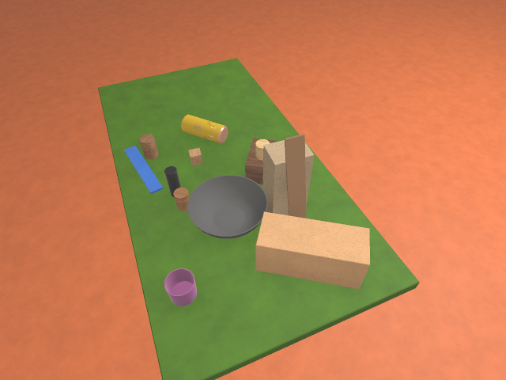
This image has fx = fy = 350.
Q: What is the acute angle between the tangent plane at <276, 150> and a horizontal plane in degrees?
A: 0
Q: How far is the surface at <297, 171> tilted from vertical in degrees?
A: 15
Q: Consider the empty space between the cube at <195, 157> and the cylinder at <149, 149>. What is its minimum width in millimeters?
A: 93
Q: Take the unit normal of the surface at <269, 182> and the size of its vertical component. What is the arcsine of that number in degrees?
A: 0
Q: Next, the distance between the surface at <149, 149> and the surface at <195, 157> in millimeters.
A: 131
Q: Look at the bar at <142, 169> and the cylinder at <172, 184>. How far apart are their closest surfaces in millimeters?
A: 25
